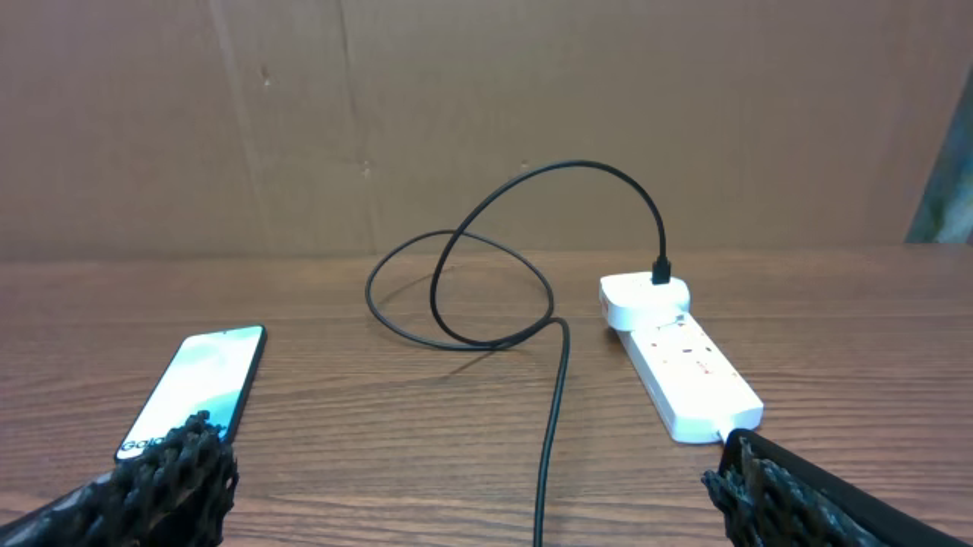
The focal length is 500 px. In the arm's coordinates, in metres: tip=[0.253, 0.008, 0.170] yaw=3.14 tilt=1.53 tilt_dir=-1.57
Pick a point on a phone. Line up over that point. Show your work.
Phone: at (207, 377)
Going straight down, the gripper lands: below the image
Error right in the image ~ -0.239 m
Error up in the image ~ 0.255 m
Image right, in the arm's axes = (cos(yaw), sin(yaw)) = (cos(3.14), sin(3.14)) = (-1.000, 0.002)
Image up, in the arm's axes = (-sin(yaw), cos(yaw)) = (-0.002, -1.000)
Move = error right * image right + error up * image up = -0.239 * (-1.000, 0.002) + 0.255 * (-0.002, -1.000) = (0.238, -0.255) m
Target = tip + move = (0.253, 0.008) + (0.238, -0.255) = (0.491, -0.247) m
Distance to move = sqrt(0.238**2 + (-0.255)**2) = 0.349 m
Lined up already (within 0.02 m)? 0.349 >= 0.02, so no
